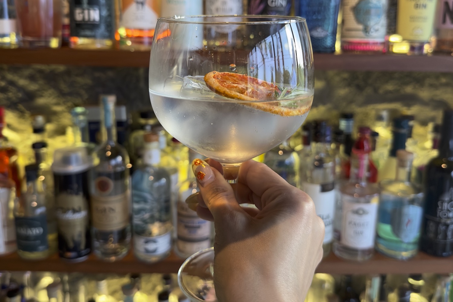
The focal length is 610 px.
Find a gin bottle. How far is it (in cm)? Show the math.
Pixel: (110, 191)
Edges: (107, 96), (111, 260)
Apparent size = sqrt((111 - 107)**2 + (260 - 96)**2) = 164 px
Physical size ~ 30.0 cm
Distance = focal length * physical size / apparent size = 610 * 30.0 / 164 = 111.6 cm
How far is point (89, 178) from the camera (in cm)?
111.6
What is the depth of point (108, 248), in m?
1.130
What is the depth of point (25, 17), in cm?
103.9
